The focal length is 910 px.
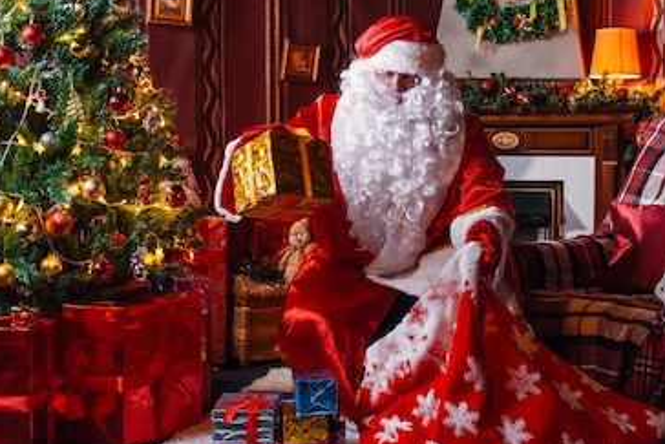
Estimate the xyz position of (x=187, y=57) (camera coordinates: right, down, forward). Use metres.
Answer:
(-0.77, -0.88, 4.88)

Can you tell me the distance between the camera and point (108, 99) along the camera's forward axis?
3.39 metres

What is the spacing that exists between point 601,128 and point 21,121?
9.69ft

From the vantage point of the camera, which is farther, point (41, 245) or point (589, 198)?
point (589, 198)

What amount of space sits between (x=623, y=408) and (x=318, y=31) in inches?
124

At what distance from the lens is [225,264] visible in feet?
15.0

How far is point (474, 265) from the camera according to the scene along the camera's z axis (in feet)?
9.31

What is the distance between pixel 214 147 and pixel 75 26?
1742 millimetres

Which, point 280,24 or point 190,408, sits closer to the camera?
point 190,408

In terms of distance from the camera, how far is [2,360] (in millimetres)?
3062

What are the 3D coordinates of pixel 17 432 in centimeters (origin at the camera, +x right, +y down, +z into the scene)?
(-103, 68, 308)

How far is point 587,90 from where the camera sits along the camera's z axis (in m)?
4.91

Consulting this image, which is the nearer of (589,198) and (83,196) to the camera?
(83,196)

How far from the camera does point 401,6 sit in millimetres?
5586

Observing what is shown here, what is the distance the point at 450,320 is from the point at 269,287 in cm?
184

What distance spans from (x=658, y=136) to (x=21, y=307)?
9.21 ft

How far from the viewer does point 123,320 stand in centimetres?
314

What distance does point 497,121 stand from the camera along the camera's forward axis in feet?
16.2

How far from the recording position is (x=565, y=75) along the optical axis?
521 cm

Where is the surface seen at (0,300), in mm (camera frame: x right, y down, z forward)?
(-1191, 280, 3376)

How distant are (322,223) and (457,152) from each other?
558 mm
